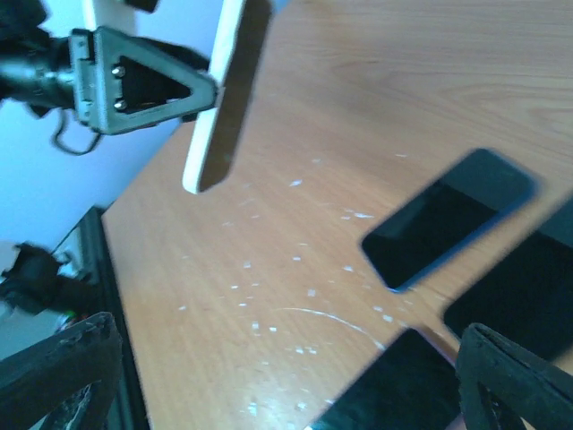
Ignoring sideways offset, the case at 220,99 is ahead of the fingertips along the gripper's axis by 6.9 in.
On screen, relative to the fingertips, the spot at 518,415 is lower.
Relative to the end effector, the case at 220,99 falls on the left.
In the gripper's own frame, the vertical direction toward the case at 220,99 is up.
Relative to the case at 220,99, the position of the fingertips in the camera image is lower.
